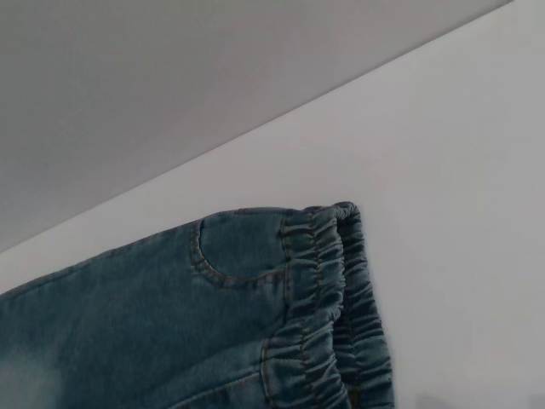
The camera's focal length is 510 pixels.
Ranking the point at x=306, y=187 and the point at x=472, y=249 by distance from the camera, which comes out farther? Return JSON.
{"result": "point at x=306, y=187"}
Distance of the point at x=261, y=170 from camera < 0.8 m? Return JSON.
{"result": true}
Ranking the point at x=84, y=48 and the point at x=291, y=184 by distance from the camera, which comes out farther? Return JSON.
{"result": "point at x=291, y=184"}
Distance of the point at x=261, y=271 from the lens (meters)? A rough figure will do. Return JSON.
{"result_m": 0.42}
What distance separates the point at x=152, y=16 from the camera (meters)? A rough figure will do. Return JSON.
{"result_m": 0.38}
Can you estimate how far the point at x=261, y=170 is from the point at x=306, y=187 (meters)? A rough figure will do. Return JSON.
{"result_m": 0.06}
need distance the point at x=84, y=48 to the point at x=261, y=271
[meters] A rough figure will do. Return JSON.
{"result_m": 0.22}
